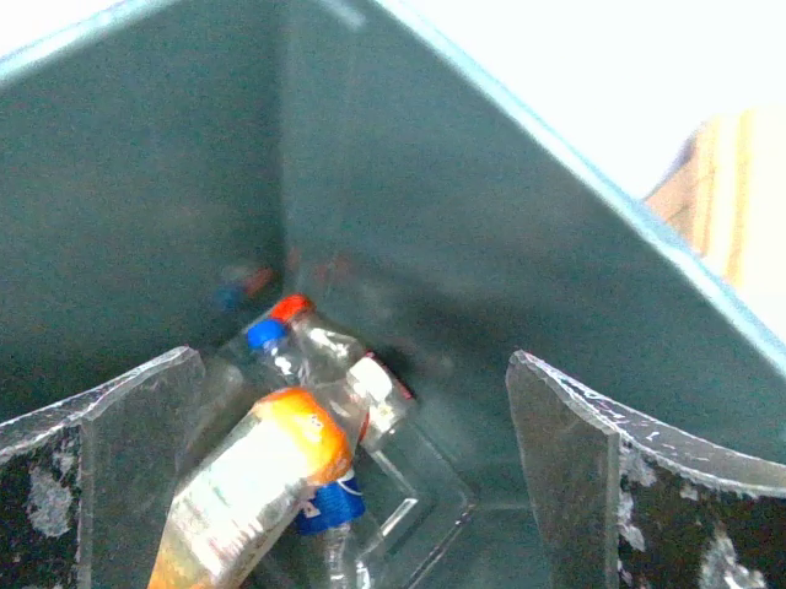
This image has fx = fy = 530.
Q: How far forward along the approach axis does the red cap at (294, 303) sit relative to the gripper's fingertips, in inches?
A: Ignoring sideways offset, the red cap at (294, 303) is ahead of the fingertips along the approach axis by 8.1 in.
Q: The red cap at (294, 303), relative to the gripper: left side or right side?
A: To line up with the red cap at (294, 303), the gripper must shift left.
